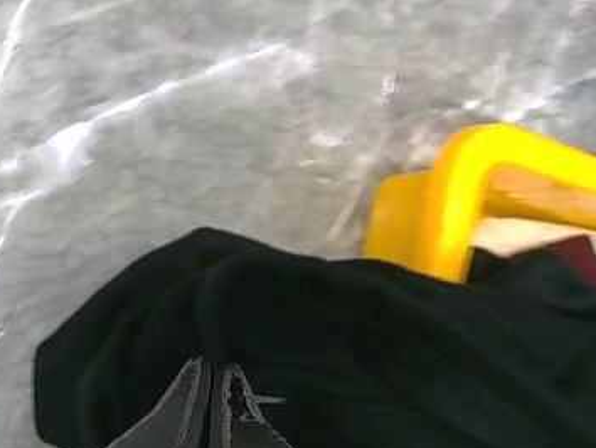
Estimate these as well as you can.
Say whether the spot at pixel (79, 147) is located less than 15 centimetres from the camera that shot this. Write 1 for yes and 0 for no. 0
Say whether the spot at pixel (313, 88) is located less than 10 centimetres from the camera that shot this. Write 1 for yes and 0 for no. 0
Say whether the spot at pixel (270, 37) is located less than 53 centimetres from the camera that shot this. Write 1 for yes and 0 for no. 1
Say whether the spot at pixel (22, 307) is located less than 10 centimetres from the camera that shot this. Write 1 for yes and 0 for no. 0
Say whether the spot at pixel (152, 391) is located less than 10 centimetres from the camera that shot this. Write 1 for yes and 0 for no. 0
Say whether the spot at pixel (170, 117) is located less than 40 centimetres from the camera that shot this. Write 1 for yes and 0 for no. 1
